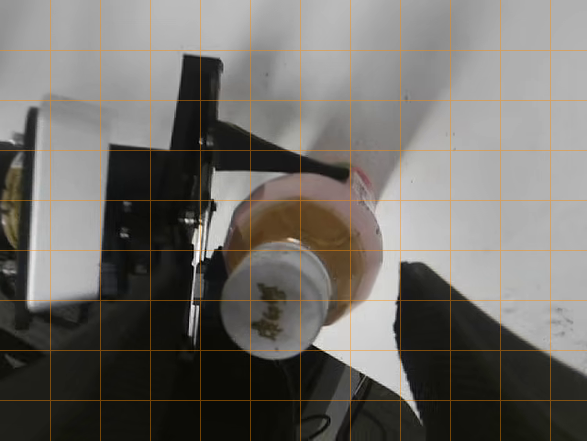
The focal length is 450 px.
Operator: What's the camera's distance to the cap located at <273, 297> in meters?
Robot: About 0.119 m
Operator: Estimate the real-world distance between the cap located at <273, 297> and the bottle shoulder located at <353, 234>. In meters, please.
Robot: About 0.051 m
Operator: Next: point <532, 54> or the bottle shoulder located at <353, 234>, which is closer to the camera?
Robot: The bottle shoulder located at <353, 234>
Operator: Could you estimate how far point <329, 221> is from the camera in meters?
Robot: About 0.159 m
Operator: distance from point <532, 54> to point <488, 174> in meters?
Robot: About 0.081 m
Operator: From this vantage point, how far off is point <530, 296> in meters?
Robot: About 0.319 m
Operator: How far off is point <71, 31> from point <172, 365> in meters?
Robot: About 0.332 m
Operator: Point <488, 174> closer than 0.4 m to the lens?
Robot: Yes
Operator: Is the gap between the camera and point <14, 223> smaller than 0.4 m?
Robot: Yes
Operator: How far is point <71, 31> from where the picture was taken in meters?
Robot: About 0.353 m
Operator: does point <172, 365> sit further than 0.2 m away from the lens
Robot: No
